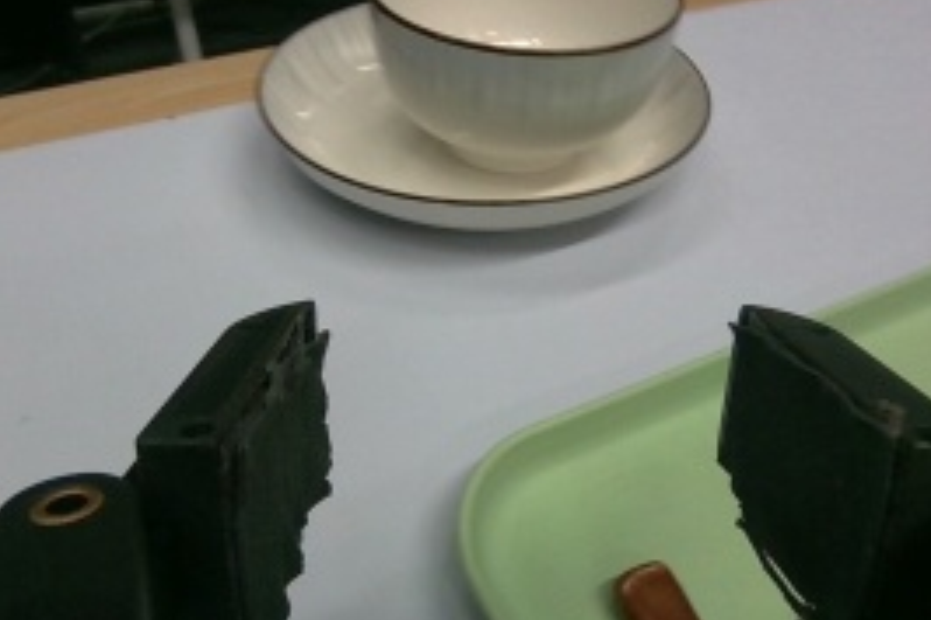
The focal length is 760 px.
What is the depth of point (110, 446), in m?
0.216
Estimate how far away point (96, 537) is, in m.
0.065
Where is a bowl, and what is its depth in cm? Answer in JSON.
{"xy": [523, 19], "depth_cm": 31.6}
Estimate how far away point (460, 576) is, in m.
0.190
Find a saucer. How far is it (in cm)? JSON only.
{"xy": [358, 148], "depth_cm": 31.4}
